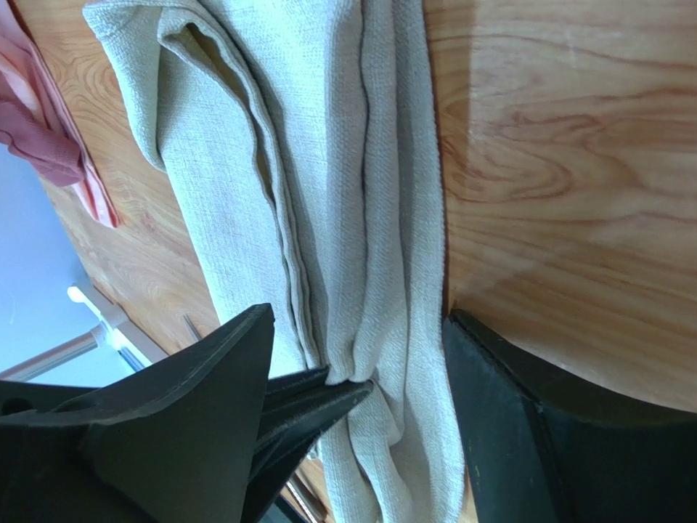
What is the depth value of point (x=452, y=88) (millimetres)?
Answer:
113 millimetres
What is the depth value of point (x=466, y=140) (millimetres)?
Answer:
116 millimetres
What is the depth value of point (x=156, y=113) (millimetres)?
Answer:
198 millimetres
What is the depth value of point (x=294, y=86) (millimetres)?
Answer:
147 millimetres
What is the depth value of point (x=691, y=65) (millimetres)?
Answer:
76 millimetres
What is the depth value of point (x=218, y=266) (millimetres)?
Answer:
228 millimetres
